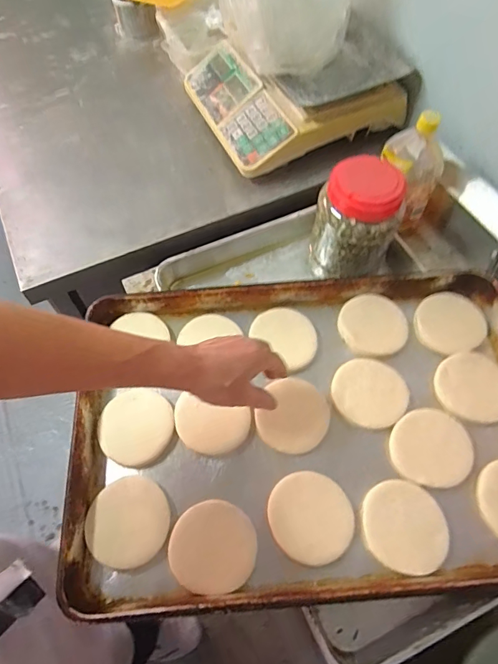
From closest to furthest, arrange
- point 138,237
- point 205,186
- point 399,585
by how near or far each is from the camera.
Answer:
1. point 399,585
2. point 138,237
3. point 205,186

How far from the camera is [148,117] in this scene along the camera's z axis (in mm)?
1018

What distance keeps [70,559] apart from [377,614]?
1.219ft

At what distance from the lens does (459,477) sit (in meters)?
0.555

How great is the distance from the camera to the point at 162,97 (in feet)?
3.380

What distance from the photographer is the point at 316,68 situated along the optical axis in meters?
0.864

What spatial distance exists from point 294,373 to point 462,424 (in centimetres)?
23.7

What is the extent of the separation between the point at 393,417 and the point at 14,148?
0.937 meters

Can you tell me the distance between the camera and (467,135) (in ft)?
2.851

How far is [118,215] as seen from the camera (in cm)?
80.8

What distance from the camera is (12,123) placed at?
37.37 inches

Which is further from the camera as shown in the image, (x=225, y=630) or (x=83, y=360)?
(x=225, y=630)

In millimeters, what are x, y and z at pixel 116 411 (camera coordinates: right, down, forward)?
(-180, 108, 570)

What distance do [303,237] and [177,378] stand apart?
0.494 meters

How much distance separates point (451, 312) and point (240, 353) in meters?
0.399

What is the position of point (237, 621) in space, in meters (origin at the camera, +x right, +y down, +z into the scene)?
(-0.032, 0.814, 1.198)

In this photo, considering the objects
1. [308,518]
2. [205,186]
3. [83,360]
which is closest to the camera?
[83,360]

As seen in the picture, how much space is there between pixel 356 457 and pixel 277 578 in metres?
0.175

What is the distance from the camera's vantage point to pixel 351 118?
0.861 metres

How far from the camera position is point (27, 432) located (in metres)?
1.422

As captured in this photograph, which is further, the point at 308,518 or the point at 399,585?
the point at 308,518

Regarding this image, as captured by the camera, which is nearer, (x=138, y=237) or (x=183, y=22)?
(x=138, y=237)

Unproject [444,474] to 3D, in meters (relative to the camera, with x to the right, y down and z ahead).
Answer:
(0.247, 0.181, 0.555)
